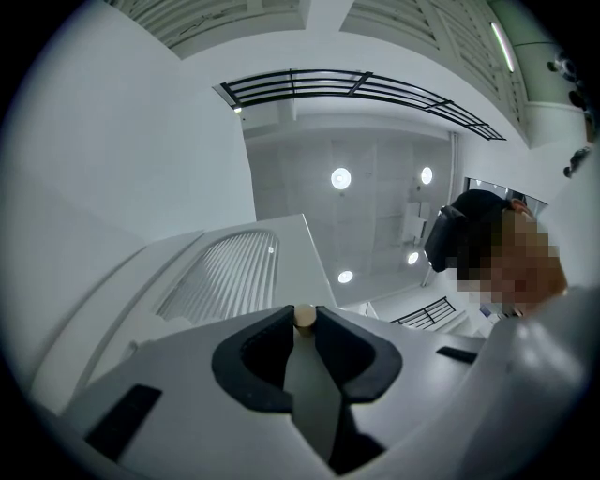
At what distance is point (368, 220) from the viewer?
4910 millimetres

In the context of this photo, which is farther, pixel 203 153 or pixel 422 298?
pixel 422 298

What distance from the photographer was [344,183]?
335.0cm

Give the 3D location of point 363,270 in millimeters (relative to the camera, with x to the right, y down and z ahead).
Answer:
(2708, 1385, 5884)

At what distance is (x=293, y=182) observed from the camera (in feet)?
14.16

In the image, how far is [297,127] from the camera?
2.62 meters

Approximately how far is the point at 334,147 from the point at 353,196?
1694 millimetres

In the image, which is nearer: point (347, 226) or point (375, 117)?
point (375, 117)

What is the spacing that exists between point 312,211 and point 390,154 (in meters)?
3.24

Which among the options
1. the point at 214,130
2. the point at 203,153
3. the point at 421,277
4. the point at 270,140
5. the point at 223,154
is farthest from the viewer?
the point at 421,277

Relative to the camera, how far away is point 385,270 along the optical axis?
593.8 cm

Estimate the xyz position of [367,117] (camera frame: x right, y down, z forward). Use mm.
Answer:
(1513, -2817, 2521)

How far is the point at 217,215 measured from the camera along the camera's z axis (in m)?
0.92

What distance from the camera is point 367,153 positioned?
3.85 metres

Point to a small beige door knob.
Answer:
(305, 315)

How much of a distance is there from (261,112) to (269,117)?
302 millimetres

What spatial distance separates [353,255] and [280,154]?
4.53 metres

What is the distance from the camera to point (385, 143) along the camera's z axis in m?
3.61
